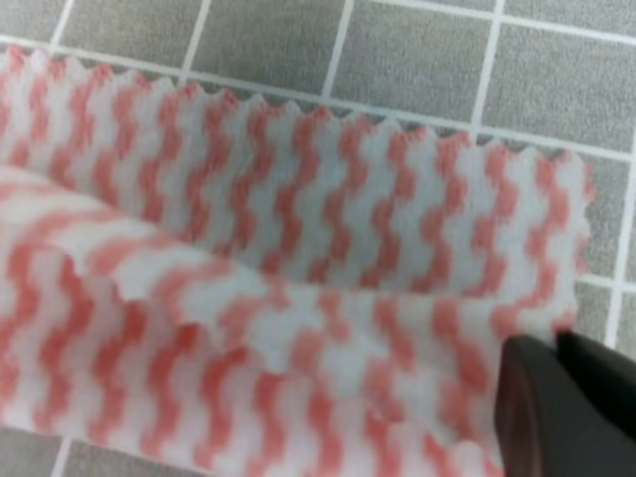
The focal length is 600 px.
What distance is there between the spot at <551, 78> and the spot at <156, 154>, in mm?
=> approx 127 mm
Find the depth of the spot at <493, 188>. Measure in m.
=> Approximately 0.182 m.
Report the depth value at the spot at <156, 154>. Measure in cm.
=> Somewhere near 19.1 cm.
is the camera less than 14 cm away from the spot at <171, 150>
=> No.
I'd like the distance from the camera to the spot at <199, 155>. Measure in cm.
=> 19.0 cm, roughly.
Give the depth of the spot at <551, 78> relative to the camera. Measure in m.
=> Estimated at 0.193 m.
